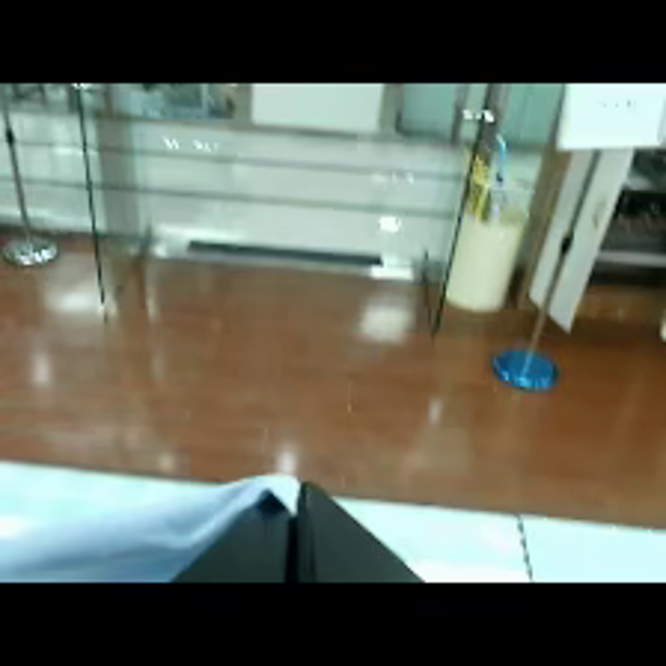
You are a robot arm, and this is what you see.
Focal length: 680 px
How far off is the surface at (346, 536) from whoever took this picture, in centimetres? roughly 15.3 centimetres
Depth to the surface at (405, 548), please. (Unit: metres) roughly 0.939 metres
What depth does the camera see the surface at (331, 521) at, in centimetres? roughly 16.3 centimetres
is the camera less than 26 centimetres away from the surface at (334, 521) yep
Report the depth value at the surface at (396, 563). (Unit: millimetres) roughly 140 millimetres
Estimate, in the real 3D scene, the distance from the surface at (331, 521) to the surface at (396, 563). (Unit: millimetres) roughly 26 millimetres
